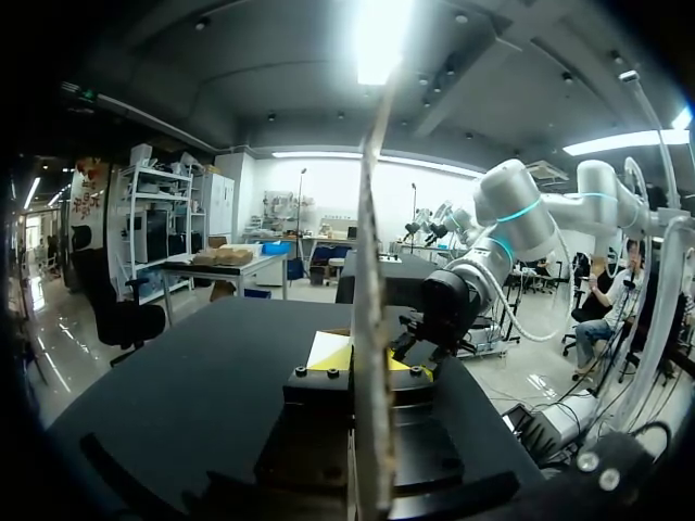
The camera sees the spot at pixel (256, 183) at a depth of 4537 millimetres.
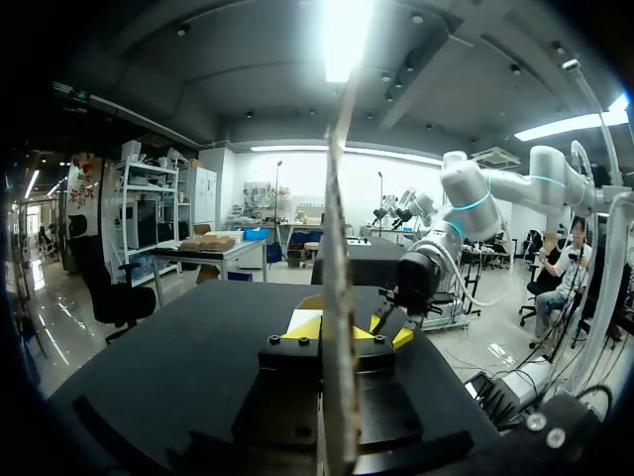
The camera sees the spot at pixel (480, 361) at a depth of 1110 millimetres.
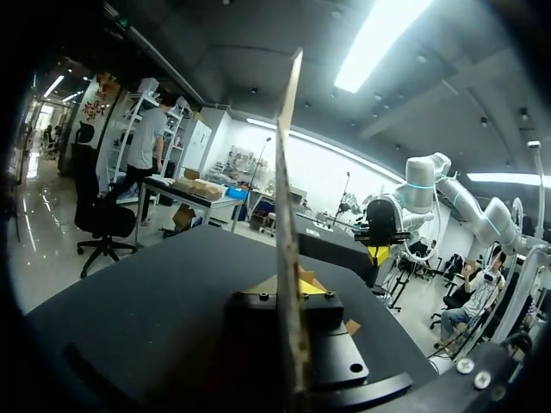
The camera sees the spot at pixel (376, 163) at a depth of 4367 millimetres.
